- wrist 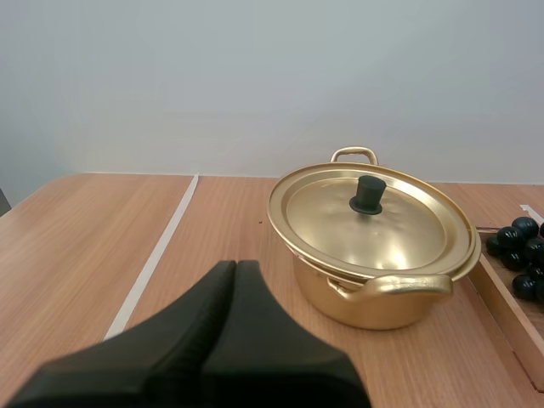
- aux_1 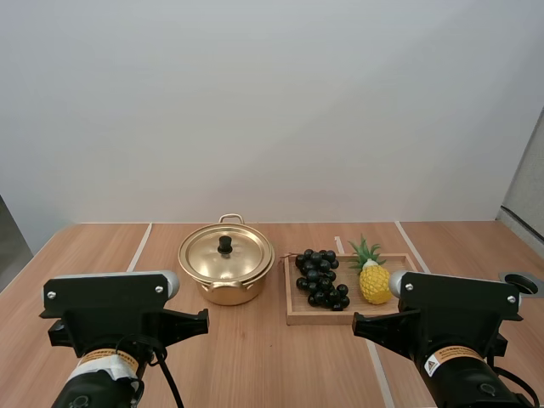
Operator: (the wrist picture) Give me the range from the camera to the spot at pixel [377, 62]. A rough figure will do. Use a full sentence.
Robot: By my estimate, the spot at pixel [377, 62] is 405 mm from the camera.
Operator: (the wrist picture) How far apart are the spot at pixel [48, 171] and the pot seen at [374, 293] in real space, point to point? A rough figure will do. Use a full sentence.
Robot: Measured in 3D, the distance from the spot at pixel [48, 171] to the pot seen at [374, 293] is 531 mm.
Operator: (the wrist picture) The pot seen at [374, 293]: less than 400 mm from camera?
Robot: Yes.
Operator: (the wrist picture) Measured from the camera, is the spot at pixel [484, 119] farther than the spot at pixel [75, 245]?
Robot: Yes.
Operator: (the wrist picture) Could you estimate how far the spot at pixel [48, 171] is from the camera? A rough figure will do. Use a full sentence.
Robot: The spot at pixel [48, 171] is at a depth of 511 mm.
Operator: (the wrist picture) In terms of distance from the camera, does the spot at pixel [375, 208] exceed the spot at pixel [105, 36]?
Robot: No.
